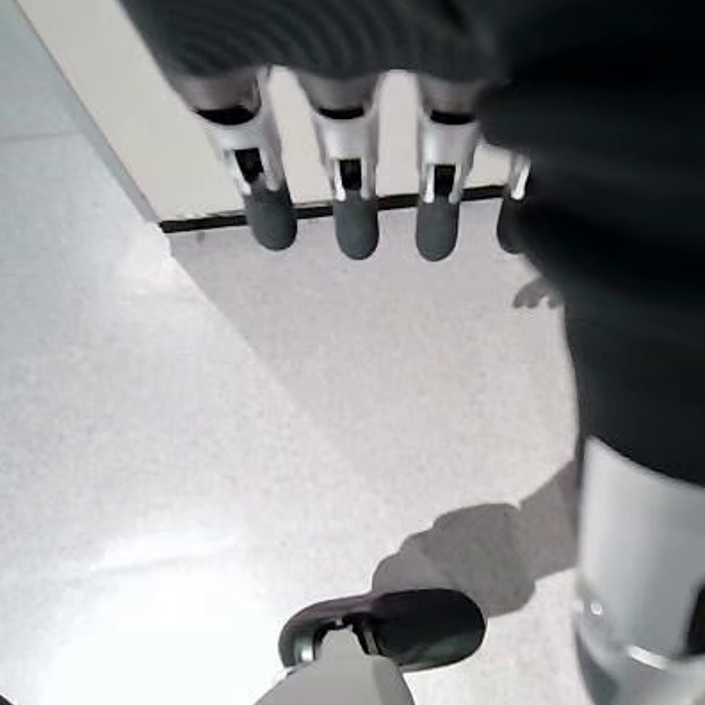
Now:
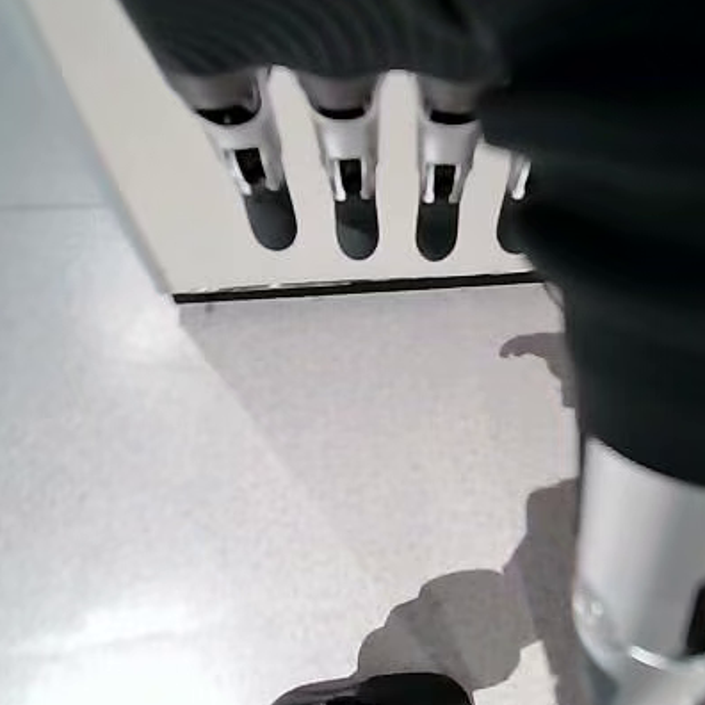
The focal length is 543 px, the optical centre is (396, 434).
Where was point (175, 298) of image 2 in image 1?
[163, 226]
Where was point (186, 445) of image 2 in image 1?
[188, 377]
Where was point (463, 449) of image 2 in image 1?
[471, 371]
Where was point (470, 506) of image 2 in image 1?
[479, 428]
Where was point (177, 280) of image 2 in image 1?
[160, 207]
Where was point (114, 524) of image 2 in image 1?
[123, 456]
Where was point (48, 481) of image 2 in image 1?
[55, 416]
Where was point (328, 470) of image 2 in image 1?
[333, 397]
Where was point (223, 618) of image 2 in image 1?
[236, 543]
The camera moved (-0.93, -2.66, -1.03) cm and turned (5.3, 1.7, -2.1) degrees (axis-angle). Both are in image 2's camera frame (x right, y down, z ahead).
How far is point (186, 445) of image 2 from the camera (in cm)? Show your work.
Same point in image 1: (188, 377)
Lens distortion: small
Corrected for the turn = (188, 377) rotated by (-5.3, -1.7, 2.1) degrees = (172, 419)
Parallax in y = 419 - 445 = -26 px
Pixels from centre = 419 - 434 = -15 px
Depth = (focal length · move down - pixels from centre · move ahead) / parallax = (543 · (-2.66) - (-15) · (-1.03)) / (-26) = (-1444.38 - 15.45) / (-26) = -1459.83 / (-26) = 56.1 cm
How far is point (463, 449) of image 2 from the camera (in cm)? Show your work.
Same point in image 1: (471, 371)
Lens distortion: small
Corrected for the turn = (471, 371) rotated by (-5.3, -1.7, 2.1) degrees = (456, 424)
Parallax in y = 424 - 449 = -25 px
Pixels from centre = 424 - 434 = -10 px
Depth = (focal length · move down - pixels from centre · move ahead) / parallax = (543 · (-2.66) - (-10) · (-1.03)) / (-25) = (-1444.38 - 10.3) / (-25) = -1454.68 / (-25) = 58.2 cm
